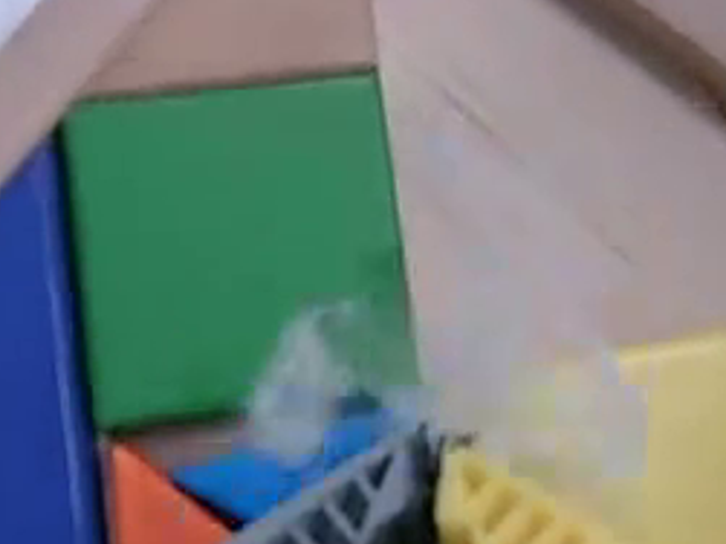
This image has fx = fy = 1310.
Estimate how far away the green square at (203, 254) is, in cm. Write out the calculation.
Physical size ≈ 3.4 cm
Opposite edges: (76, 268), (398, 234)
Apparent size = √((398 - 76)² + (268 - 234)²) = 324 px
Depth = focal length × physical size / apparent size = 1310 × 3.4 / 324 = 13.7 cm
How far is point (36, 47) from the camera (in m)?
0.142
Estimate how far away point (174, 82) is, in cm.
14.2
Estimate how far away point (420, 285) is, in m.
0.144
